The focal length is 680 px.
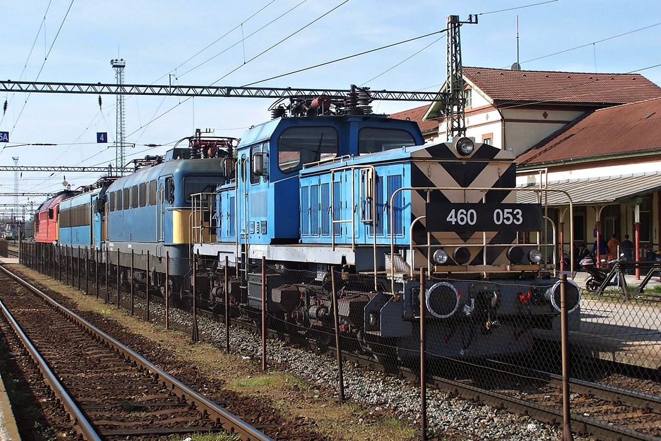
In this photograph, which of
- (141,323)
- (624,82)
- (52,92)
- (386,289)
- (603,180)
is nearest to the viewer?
(386,289)

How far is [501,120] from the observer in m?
31.2

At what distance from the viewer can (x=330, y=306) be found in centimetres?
941

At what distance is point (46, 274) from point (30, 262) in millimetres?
9134

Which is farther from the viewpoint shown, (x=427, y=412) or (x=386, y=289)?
(x=386, y=289)

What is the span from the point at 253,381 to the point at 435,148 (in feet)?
12.7

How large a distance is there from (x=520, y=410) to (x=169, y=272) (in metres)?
11.2

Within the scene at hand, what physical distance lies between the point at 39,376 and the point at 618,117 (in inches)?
991

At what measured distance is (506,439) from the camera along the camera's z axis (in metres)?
6.27

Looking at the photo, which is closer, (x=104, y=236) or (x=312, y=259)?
(x=312, y=259)

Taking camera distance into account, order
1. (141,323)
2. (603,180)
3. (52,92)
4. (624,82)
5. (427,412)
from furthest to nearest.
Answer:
(624,82) > (52,92) > (603,180) > (141,323) > (427,412)

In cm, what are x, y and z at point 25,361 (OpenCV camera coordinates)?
(-493, 227, 1099)

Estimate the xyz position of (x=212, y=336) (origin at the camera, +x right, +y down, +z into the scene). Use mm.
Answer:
(-2179, 2149, 12586)

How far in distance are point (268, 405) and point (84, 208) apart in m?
22.1

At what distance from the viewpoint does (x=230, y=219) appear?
13.6 meters

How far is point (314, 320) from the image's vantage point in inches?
388

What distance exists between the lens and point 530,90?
33.2m

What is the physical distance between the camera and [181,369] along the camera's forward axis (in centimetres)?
984

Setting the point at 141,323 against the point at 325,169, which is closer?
the point at 325,169

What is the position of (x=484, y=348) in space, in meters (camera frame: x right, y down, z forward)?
(1.91, 1.59, 8.45)

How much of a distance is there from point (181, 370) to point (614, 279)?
13.4 metres

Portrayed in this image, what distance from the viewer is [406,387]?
8148 mm

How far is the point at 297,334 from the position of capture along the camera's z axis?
1116 centimetres
